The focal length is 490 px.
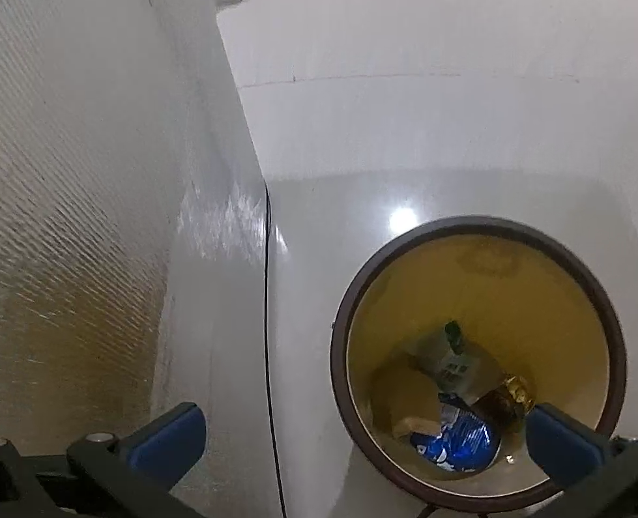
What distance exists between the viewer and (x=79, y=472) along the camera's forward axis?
82 mm

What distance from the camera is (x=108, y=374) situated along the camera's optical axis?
0.214m

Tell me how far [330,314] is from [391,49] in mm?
548

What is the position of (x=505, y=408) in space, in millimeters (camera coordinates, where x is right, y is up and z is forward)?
(225, -181, 541)

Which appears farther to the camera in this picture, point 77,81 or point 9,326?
point 77,81

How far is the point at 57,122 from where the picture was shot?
0.178m

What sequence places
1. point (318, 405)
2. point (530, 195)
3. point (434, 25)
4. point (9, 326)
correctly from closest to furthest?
point (9, 326) < point (318, 405) < point (530, 195) < point (434, 25)

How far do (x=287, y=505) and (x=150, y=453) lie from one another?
1.703ft

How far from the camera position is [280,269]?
695mm

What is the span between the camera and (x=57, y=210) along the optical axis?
0.594 feet

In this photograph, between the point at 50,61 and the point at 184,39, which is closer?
the point at 50,61

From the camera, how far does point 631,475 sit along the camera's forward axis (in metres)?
0.067

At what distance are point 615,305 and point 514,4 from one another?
0.733 m

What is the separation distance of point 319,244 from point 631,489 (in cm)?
64.8

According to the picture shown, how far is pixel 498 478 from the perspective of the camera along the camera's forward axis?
49.9cm

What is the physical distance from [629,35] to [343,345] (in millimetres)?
1069

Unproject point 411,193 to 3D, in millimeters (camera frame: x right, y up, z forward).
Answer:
(140, 102, 734)

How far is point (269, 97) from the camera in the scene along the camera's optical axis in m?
0.847

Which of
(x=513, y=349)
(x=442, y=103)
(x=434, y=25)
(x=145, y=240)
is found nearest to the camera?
(x=145, y=240)

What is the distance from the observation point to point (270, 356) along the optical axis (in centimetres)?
64.0

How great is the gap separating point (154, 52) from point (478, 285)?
0.380 m

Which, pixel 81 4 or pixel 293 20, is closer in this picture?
pixel 81 4

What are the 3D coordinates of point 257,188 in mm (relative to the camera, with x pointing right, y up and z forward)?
(-82, 94, 643)
